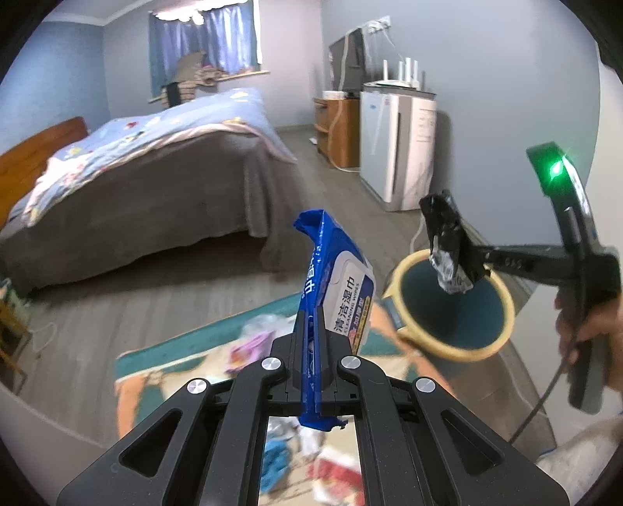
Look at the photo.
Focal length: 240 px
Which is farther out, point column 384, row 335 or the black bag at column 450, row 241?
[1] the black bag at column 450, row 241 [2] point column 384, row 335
2

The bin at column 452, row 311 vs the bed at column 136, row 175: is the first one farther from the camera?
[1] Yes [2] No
2

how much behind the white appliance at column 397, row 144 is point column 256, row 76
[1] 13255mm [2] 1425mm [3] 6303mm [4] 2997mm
2

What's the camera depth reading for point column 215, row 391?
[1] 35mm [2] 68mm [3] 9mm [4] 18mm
2

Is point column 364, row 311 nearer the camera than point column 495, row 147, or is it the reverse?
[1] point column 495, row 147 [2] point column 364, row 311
2

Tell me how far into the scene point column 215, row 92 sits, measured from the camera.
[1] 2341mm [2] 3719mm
1

